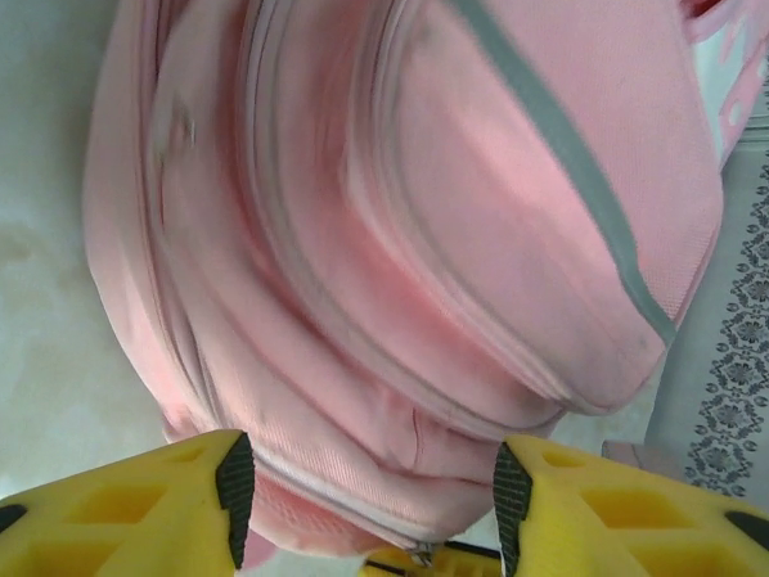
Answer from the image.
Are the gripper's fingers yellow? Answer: Yes, the gripper's fingers are yellow with black tips.
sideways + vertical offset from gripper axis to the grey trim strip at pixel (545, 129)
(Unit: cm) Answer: Move the gripper 5.4 cm to the right and 4.3 cm up.
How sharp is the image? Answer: The image is rather soft and slightly blurry.
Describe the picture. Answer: A pink bag with curved zips and a grey-green strip lies on a pale surface, with two yellow gripper fingers in front of it and a patterned border at the right.
